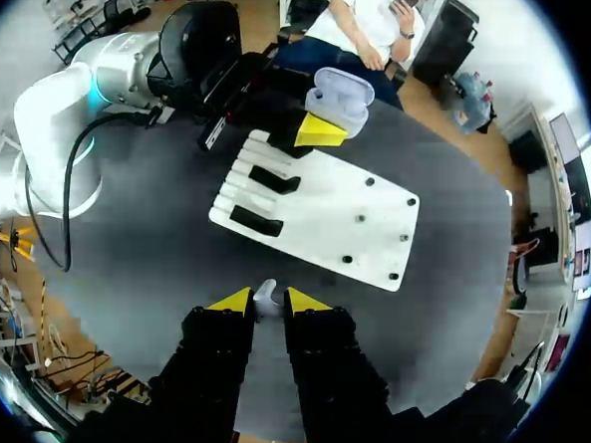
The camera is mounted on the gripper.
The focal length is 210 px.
The camera depth at the spot at pixel (165, 308) is 248 millimeters.
From where the picture was taken, the spot at pixel (147, 263) is about 257 millimeters away.
The distance from the camera to the spot at pixel (213, 69) comes out to 122 millimeters.
Taking depth into account, the spot at pixel (147, 263) and the spot at pixel (374, 215) are 348 millimeters apart.
The z-distance from the camera to the spot at pixel (148, 162) is 286 millimeters.
Going straight from the spot at pixel (279, 299) to the spot at pixel (213, 69) covers 269 millimeters.
Measured from the camera, the spot at pixel (279, 299) is 269 millimeters away.
In this image, the depth of the spot at pixel (102, 287) is roughly 235 millimeters.
